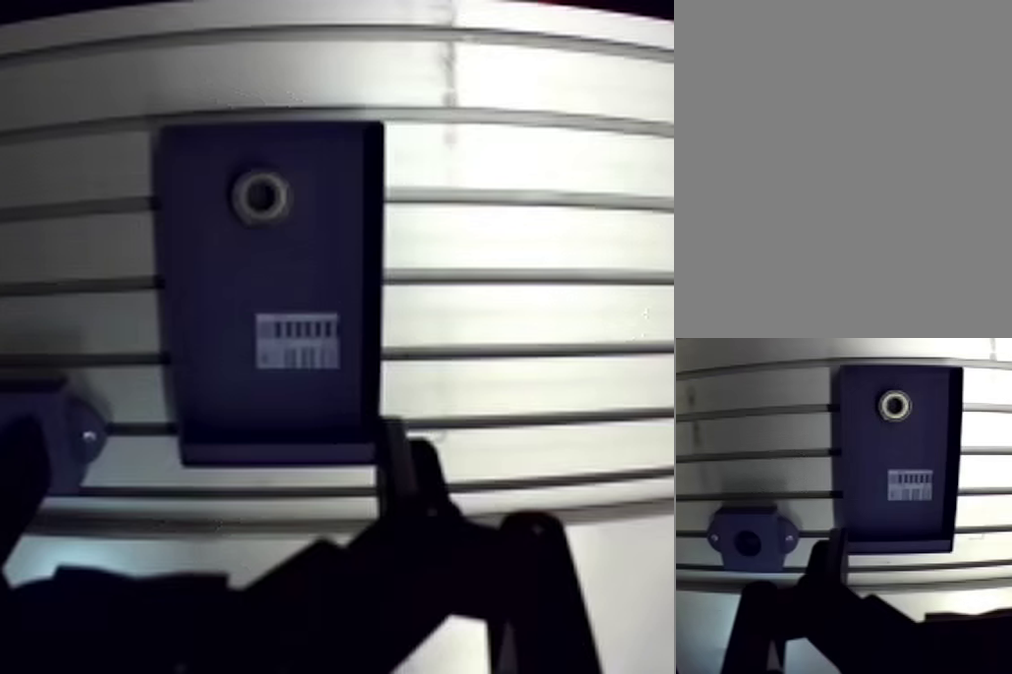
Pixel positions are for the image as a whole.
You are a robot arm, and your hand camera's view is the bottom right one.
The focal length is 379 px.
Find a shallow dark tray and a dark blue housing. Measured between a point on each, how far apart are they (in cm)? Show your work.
Shallow dark tray: pixel (896, 516), depth ≈ 44.0 cm
Dark blue housing: pixel (751, 540), depth ≈ 44.4 cm
Difference in the image plane ≈ 17.9 cm
Depth difference = 44.4 - 44.0 = 0.4 cm
Total distance = √(difference in the image plane² + depth difference²) = √(17.9² + 0.4²) = 17.9 cm
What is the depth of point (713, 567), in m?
0.472
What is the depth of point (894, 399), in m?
0.395
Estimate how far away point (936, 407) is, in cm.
40.0
